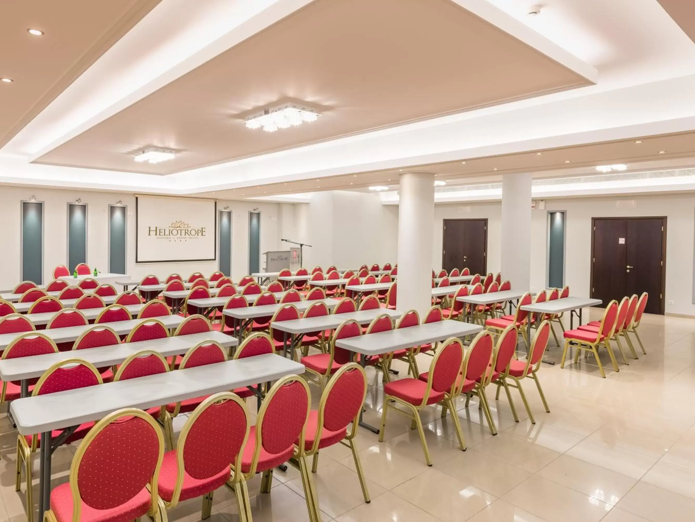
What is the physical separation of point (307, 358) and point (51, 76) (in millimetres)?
3800

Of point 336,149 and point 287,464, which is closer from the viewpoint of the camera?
point 287,464

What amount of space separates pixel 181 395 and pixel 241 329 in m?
3.47

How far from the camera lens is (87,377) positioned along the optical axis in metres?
3.35

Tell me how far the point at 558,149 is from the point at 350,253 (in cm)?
1074

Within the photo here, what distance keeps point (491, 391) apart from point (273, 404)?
13.4 ft

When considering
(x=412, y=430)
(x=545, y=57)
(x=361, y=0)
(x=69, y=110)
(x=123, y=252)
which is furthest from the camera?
(x=123, y=252)

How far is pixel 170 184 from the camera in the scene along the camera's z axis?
14.6m

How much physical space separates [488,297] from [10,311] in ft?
25.3

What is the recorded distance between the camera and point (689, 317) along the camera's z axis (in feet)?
40.6

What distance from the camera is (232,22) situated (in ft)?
13.3

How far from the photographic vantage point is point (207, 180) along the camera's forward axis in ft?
45.9

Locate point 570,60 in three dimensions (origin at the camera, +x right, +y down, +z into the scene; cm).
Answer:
(204, -183, 428)

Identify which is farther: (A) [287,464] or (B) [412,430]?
(B) [412,430]

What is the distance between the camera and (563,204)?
14704mm

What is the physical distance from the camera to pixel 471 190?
16226 mm

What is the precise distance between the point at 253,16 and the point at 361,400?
3003 millimetres

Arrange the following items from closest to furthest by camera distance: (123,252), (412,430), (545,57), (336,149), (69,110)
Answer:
(545,57), (412,430), (69,110), (336,149), (123,252)

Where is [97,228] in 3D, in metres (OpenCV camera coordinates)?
(-7.79, -1.00, 14.18)

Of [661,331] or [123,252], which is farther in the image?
[123,252]

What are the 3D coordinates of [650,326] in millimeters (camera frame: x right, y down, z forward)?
(7111, 1546, 11031)

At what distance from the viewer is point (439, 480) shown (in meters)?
3.85

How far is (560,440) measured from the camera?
4693mm
